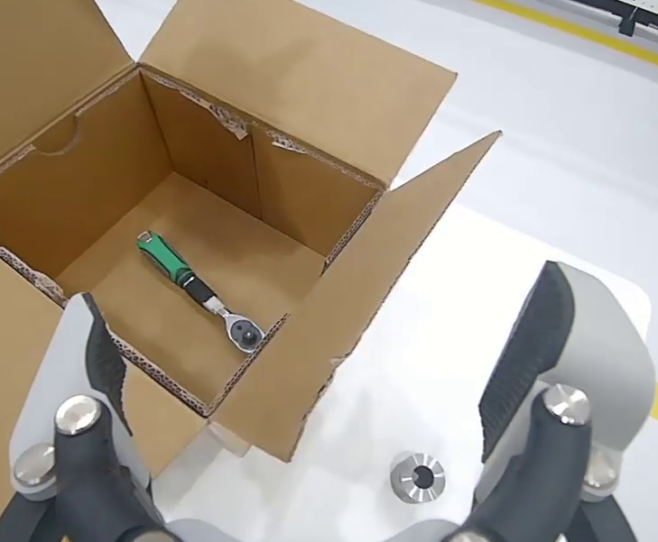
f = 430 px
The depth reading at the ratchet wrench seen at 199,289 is 47.2 cm.
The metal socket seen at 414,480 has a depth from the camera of 41.3 cm.
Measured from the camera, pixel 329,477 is 41.3 cm away.
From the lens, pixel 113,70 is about 43.8 cm away.
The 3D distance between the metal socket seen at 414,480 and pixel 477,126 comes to 144.0 cm.
